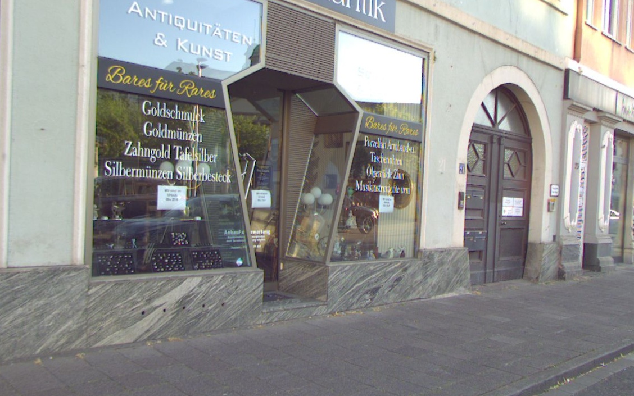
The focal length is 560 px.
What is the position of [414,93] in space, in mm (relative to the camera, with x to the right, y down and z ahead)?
(1353, -1395, 7893)

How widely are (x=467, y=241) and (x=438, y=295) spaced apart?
4.65 feet

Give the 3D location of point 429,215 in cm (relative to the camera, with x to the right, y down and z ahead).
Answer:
(156, 24, 784)

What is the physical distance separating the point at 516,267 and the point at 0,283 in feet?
27.8

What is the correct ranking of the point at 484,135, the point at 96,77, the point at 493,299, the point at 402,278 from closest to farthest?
the point at 96,77 < the point at 402,278 < the point at 493,299 < the point at 484,135

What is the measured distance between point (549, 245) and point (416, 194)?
12.5 ft

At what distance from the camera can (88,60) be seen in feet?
14.7

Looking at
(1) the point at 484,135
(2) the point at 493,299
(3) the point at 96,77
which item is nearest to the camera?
(3) the point at 96,77

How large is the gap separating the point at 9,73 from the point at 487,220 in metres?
7.46

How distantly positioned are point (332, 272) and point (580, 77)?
7.18 meters

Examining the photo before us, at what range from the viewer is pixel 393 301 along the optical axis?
283 inches

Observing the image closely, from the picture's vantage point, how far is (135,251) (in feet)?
16.2

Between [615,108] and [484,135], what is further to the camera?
[615,108]

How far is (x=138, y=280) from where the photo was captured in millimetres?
4754

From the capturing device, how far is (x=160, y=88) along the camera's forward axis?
16.2 feet

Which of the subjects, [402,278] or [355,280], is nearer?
[355,280]

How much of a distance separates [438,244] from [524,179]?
3227mm

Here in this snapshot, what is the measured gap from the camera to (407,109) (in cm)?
795

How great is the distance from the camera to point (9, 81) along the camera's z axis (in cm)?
406

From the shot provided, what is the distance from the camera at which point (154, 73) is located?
4849mm

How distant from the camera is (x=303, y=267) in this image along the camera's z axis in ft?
22.1

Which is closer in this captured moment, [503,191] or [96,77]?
[96,77]

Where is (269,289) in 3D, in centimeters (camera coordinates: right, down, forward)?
(-59, 109, 684)
